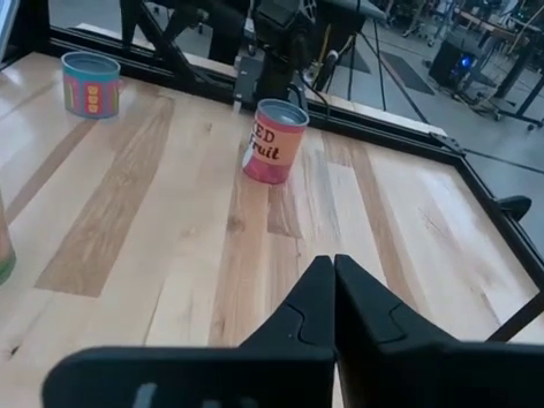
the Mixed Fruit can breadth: 55 mm
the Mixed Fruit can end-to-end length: 102 mm
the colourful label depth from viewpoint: 439 mm
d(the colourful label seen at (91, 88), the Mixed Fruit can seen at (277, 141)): 230 mm
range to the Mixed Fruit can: 432 mm
